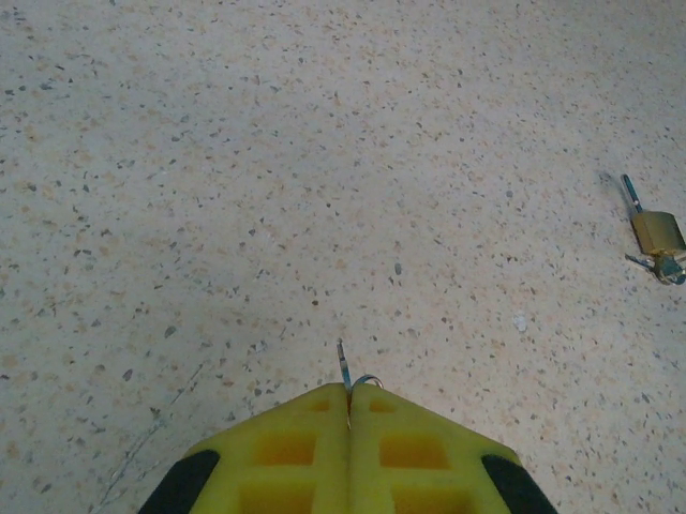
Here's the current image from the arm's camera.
Question: how far away is the point at (x=656, y=246) from the camera in this shot
Answer: Around 23.0 centimeters.

Question: Please identify which of the point at (x=563, y=202) and the point at (x=363, y=242) is nearest the camera.
Answer: The point at (x=363, y=242).

Question: Estimate the camera's range to the point at (x=187, y=179).
Answer: Around 17.0 centimeters.

Question: If I drew a straight line from the point at (x=149, y=202) to the point at (x=563, y=202), how long would it be?
Answer: Around 21.2 centimeters.

Question: Tell me how far into the scene the point at (x=149, y=202) sits, measured from the camera.
Answer: Around 16.2 centimeters.

Question: At what distance from the camera does the point at (x=267, y=110) appear?
Answer: Around 19.6 centimeters.

Question: How far from the camera would you say the point at (x=408, y=88) is?
Answer: Around 23.1 centimeters.

Question: Please compute the straight-line distance between the point at (x=656, y=246) and the point at (x=363, y=242).
Answer: Around 17.2 centimeters.

